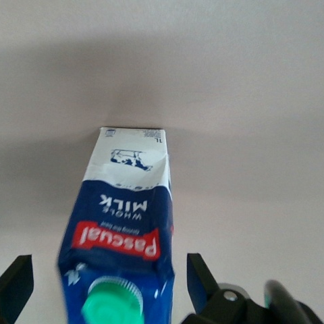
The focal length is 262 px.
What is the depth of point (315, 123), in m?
0.299
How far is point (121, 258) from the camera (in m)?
0.157
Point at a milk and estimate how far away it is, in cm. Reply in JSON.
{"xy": [125, 223], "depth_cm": 18.0}
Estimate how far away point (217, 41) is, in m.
0.263
